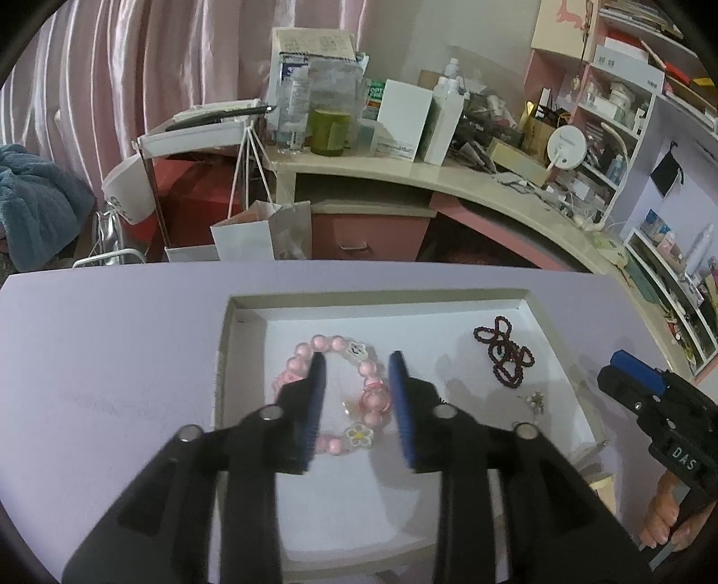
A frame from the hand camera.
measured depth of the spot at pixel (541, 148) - 0.733m
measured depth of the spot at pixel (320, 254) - 0.653m
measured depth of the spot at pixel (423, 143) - 0.615m
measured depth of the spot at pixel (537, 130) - 0.722m
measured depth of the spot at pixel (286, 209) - 0.491m
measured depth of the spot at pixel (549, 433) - 0.176m
